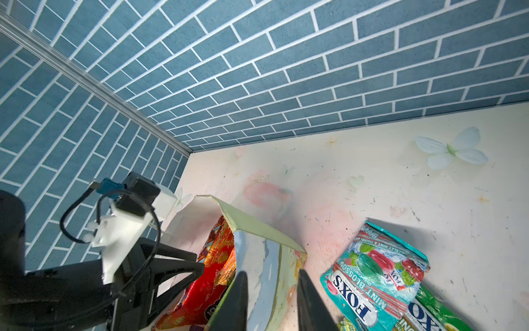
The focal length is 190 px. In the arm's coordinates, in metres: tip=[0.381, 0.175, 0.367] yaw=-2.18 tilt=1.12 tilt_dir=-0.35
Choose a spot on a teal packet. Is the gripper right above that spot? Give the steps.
Teal packet: pixel (372, 280)
Where the gripper would land: (352, 298)
Error right in the image: about 0.039 m
Error up in the image: about 0.023 m
Image right, in the arm's axes = (cos(yaw), sin(yaw)) = (cos(-2.18), sin(-2.18)) = (-0.572, -0.820)
Image up, in the arm's axes = (-sin(yaw), cos(yaw)) = (0.820, -0.572)
Move = error right * image right + error up * image up = 0.039 * (-0.572, -0.820) + 0.023 * (0.820, -0.572) = (-0.003, -0.045) m
New position = tip + move = (0.381, 0.175) + (-0.003, -0.045) = (0.378, 0.130) m
Length of the move = sqrt((-0.003)^2 + (-0.045)^2) = 0.045 m
Lined up (within 0.02 m)? 0.045 >= 0.02, so no
